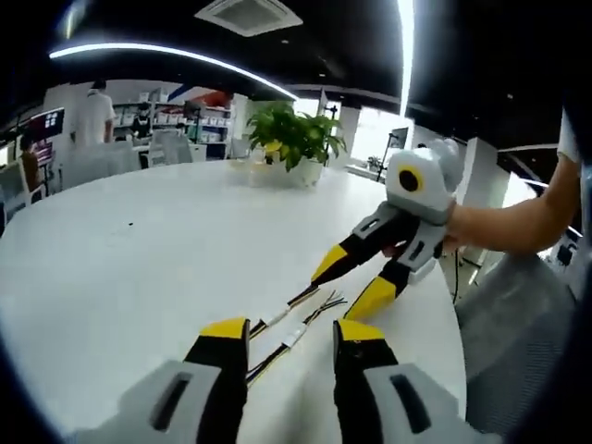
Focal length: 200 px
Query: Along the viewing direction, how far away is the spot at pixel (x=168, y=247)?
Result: Roughly 264 mm.
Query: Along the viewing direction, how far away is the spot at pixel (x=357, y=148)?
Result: Roughly 4955 mm.
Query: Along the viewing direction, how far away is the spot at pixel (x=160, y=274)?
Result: Roughly 210 mm.
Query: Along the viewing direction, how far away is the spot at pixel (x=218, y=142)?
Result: Roughly 5358 mm.
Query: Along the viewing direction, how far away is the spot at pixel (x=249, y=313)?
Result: Roughly 196 mm.
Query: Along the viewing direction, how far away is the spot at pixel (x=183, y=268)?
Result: Roughly 232 mm.
